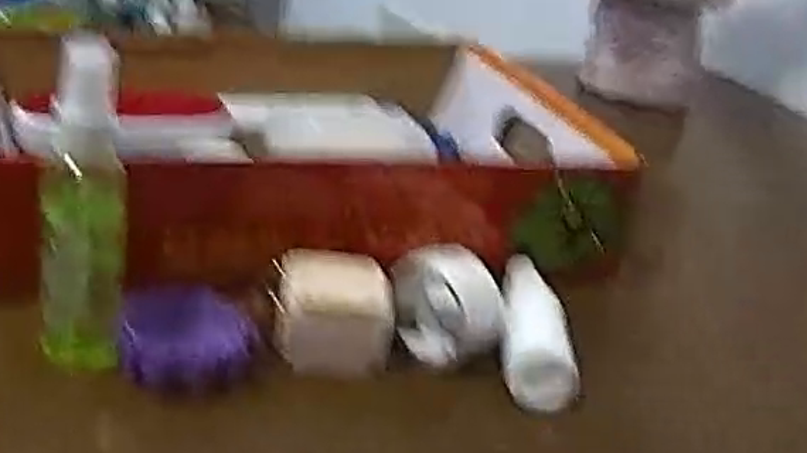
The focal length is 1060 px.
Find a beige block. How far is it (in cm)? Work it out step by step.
Location: (336, 312)
Opposite edges: (328, 376), (338, 254)
Apparent span = √((338 − 328)² + (376 − 254)²) = 122 px
Physical span ≈ 5.1 cm
Distance = focal length × physical span / apparent span = 1060 × 5.1 / 122 = 44.3 cm
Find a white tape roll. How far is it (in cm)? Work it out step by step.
Location: (449, 302)
Opposite edges: (441, 247), (456, 366)
Apparent span = √((456 − 441)² + (366 − 247)²) = 120 px
Physical span ≈ 4.9 cm
Distance = focal length × physical span / apparent span = 1060 × 4.9 / 120 = 43.3 cm
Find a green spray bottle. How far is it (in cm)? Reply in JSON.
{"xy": [84, 234], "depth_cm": 38.3}
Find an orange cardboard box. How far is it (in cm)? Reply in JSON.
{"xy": [293, 213], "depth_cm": 45.7}
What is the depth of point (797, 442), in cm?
40.9
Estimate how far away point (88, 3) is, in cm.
288.5
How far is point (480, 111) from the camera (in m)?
0.65
